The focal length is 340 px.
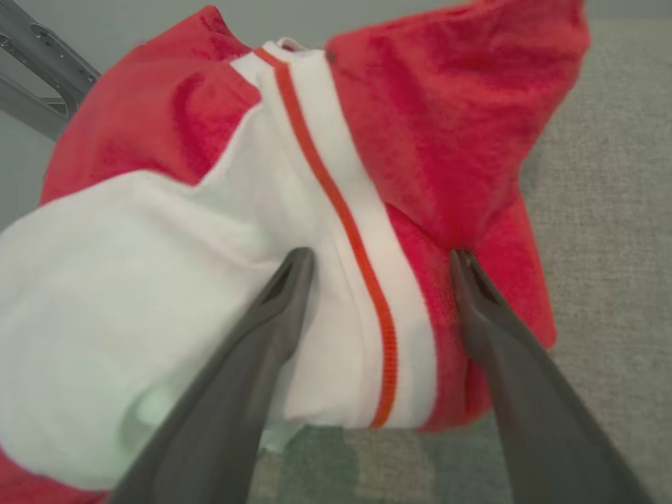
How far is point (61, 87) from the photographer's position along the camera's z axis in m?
0.603

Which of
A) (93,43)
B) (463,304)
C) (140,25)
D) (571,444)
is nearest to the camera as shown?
(571,444)

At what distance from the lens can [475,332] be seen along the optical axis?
0.261 ft

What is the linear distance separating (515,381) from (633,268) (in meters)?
0.058

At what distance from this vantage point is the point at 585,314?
8.8cm

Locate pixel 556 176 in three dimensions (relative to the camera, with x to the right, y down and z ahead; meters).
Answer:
(0.072, -0.025, 0.105)

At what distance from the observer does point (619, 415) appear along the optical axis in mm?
78

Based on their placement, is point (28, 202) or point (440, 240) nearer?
point (440, 240)

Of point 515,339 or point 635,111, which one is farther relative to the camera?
point 635,111

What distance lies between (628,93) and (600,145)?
0.090 ft

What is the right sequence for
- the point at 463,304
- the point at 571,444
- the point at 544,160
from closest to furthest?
the point at 571,444 → the point at 463,304 → the point at 544,160

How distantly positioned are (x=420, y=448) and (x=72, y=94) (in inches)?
31.13

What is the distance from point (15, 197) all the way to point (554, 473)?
0.787 meters

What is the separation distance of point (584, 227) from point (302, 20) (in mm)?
487

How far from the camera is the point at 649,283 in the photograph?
0.085 meters

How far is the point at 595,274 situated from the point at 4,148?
2.564ft

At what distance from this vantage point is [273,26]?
1.554 feet

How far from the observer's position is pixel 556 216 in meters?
0.100

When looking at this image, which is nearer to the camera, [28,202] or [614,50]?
[614,50]

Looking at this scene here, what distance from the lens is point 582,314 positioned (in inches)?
3.47

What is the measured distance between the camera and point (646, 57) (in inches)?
4.44

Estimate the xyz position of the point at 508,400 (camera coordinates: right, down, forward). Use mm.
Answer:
(33, 29, 64)

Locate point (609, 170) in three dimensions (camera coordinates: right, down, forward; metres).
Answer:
(0.088, -0.026, 0.100)
